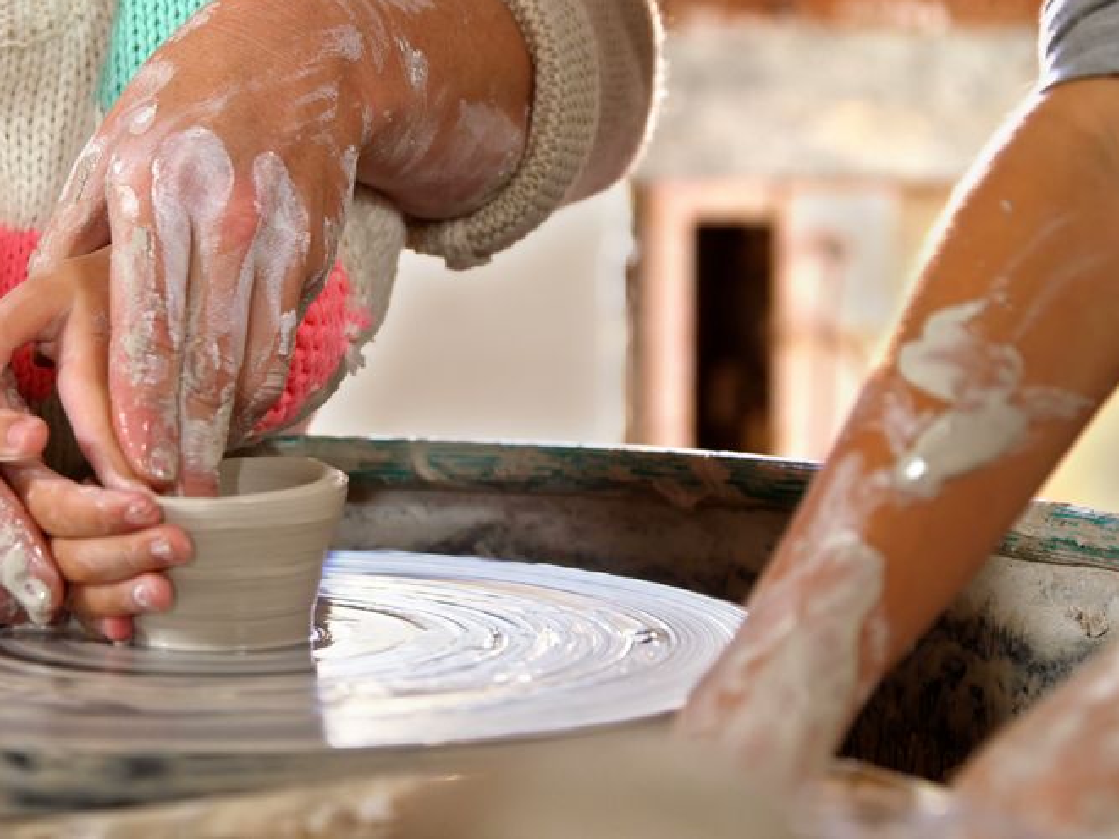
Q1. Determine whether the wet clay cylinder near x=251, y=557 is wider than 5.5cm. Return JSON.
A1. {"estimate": true}

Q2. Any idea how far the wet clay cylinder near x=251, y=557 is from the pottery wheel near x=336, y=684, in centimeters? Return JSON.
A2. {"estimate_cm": 6.9}

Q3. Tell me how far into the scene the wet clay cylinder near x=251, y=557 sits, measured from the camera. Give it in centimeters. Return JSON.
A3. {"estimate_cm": 102.4}

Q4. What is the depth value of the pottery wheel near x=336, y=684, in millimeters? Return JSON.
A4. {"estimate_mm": 981}

